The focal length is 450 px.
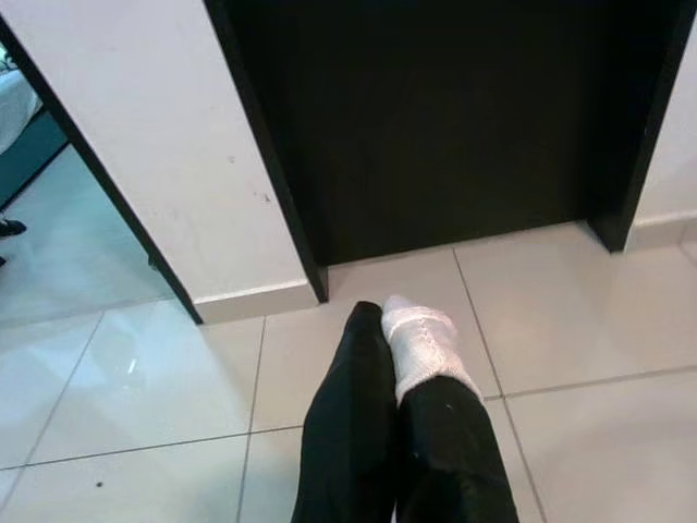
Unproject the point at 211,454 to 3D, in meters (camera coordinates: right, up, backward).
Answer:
(-0.298, -0.391, -0.889)

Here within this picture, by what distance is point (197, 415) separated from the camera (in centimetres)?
95.6

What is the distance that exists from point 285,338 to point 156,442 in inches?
14.00

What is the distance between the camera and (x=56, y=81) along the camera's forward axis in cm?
76.8

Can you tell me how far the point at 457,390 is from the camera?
6.7 centimetres

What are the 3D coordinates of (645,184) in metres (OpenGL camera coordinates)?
(0.618, 0.165, -0.961)

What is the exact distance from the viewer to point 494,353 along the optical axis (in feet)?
3.074

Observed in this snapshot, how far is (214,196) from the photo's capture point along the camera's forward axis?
93.1 centimetres

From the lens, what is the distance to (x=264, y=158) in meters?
0.887

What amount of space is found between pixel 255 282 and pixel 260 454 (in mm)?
410

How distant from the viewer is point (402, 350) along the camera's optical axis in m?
0.074

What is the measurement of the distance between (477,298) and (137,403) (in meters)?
0.839

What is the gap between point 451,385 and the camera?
0.068 meters

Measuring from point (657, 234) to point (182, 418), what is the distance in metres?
1.171

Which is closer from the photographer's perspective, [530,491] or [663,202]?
[530,491]

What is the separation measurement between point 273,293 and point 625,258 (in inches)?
34.24

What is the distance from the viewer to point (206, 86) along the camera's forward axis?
78.7cm

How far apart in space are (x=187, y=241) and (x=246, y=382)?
347mm

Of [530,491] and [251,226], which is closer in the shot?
[530,491]

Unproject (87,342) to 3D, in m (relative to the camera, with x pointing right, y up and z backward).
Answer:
(-0.749, -0.225, -1.210)
